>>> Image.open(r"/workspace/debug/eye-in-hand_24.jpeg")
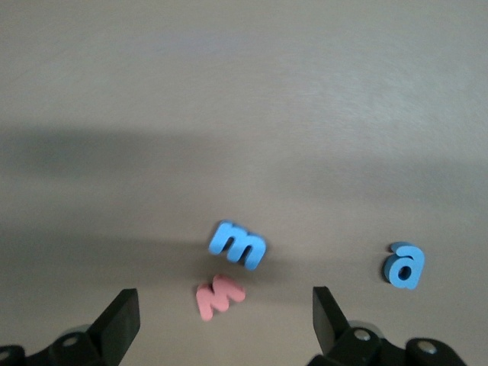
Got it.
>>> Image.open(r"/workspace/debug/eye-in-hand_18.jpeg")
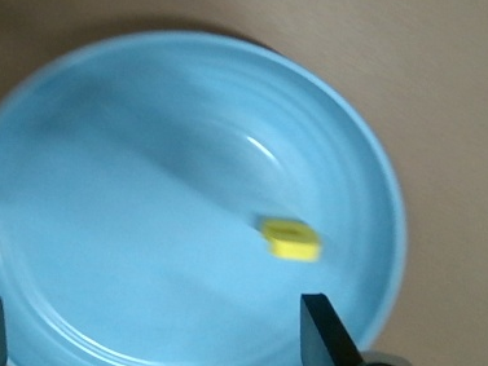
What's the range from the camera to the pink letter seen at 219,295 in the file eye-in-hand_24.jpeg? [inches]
8.3 in.
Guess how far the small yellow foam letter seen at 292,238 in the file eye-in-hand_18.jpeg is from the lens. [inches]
8.7 in.
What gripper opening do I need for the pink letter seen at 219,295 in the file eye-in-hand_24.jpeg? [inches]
0.8 in.
